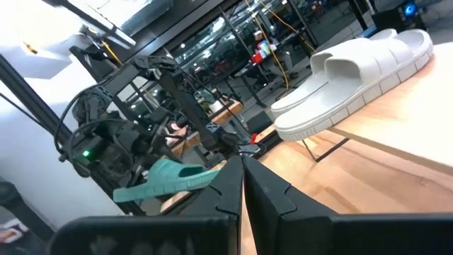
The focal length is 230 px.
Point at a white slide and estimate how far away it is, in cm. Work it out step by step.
Location: (365, 71)
Endpoints: (276, 126), (425, 32)
Size in the image = √((425 − 276)² + (126 − 32)²) = 176 px
Actual size ≈ 24.7 cm
Distance = focal length × actual size ÷ size in the image = 230 × 24.7 ÷ 176 = 32.3 cm
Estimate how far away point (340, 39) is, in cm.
447.9
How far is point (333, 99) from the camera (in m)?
0.337
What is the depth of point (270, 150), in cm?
74.7
